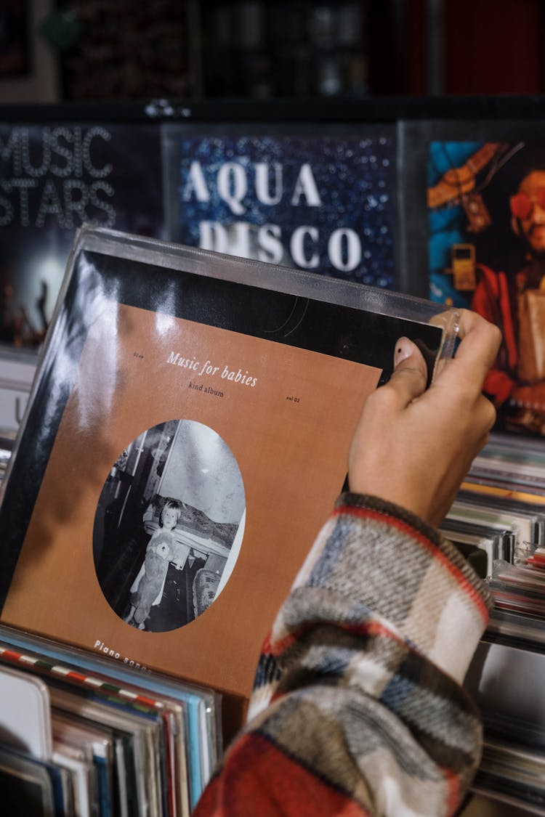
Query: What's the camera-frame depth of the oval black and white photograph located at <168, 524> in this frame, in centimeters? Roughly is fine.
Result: That's 106 centimeters.
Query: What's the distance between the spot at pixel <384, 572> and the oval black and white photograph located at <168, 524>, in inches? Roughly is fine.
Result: Looks like 10 inches.
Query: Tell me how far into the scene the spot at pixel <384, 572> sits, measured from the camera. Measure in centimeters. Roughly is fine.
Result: It's about 87 centimeters away.
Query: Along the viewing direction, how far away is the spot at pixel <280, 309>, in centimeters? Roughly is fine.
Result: I'd estimate 106 centimeters.
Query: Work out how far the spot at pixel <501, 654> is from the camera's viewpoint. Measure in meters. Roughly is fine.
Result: Close to 0.97 meters.
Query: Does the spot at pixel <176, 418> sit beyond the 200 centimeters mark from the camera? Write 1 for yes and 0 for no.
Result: 0
